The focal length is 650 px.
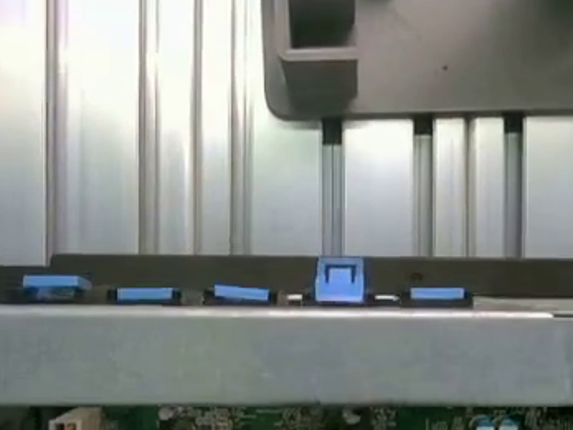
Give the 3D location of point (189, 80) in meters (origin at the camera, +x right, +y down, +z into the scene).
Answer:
(-0.041, -0.058, 0.300)

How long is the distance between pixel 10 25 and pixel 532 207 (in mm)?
241

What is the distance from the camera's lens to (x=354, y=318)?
0.11m

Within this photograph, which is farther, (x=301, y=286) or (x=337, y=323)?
(x=301, y=286)

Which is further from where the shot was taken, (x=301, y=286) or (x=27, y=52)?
(x=27, y=52)

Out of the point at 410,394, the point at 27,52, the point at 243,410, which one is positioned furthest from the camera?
the point at 27,52

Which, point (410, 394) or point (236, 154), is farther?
point (236, 154)

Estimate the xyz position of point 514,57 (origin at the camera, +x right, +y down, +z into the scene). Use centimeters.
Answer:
(10.0, -6.9, 28.3)

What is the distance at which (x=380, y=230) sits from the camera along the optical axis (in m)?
0.28

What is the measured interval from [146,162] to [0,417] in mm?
120

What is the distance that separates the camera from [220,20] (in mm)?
302

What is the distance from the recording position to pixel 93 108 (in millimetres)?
301

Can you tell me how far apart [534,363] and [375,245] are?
175 mm

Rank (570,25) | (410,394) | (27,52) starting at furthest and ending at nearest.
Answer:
(27,52), (570,25), (410,394)

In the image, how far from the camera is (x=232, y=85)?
0.977ft

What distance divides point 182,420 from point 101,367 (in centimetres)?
15.8

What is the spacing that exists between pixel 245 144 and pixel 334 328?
0.19 meters

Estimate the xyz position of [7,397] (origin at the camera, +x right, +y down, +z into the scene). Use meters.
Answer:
(-0.048, 0.032, 0.116)

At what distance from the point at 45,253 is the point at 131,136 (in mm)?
63

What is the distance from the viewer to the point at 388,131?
29.0 centimetres

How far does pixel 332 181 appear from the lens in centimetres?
29.1

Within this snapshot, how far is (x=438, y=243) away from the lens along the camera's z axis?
282 millimetres

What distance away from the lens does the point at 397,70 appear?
287mm
